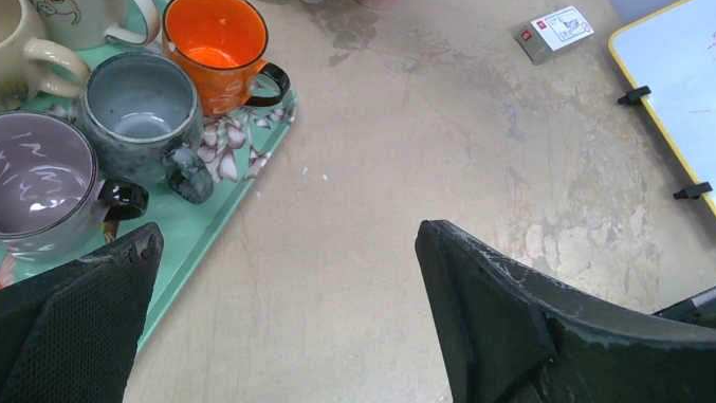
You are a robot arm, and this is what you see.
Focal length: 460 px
[request] Which side of the frame, left or right, would you cut away to lose the speckled grey mug near (140,120) while keeping the purple mug near (24,194)?
[reply] right
[request] Suppose the robot is aiming for the speckled grey mug near (140,120) but is positioned above the purple mug near (24,194) by mistake. To fix this, should it move right or left?
[reply] right
[request] With y measured upward from the image's bottom edge, is the y of the speckled grey mug near (140,120) less than the y of the purple mug near (24,194)?
[reply] no
